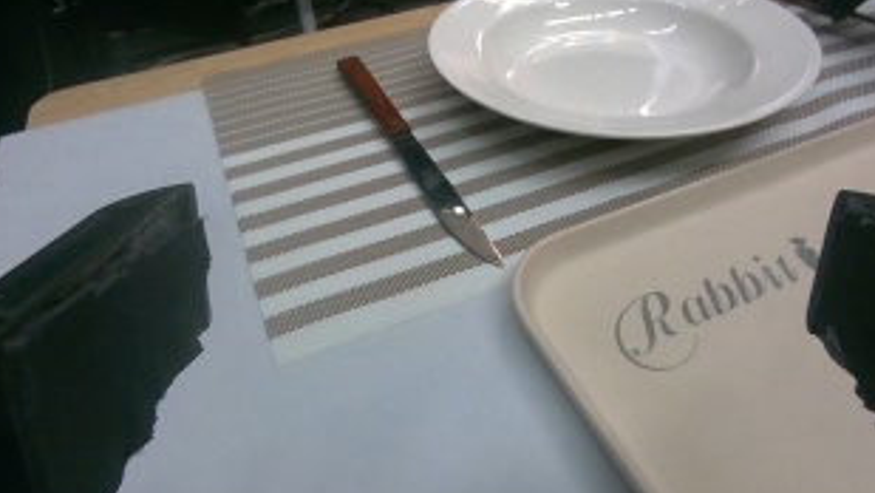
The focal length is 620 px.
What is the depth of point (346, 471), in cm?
19.5
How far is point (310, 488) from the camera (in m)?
0.191
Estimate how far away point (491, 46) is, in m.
0.374
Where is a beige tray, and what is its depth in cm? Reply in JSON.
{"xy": [726, 415], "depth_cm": 20.0}
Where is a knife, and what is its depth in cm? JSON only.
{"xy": [443, 199], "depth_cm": 29.4}
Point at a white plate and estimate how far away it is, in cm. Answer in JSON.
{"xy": [632, 52], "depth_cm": 39.1}
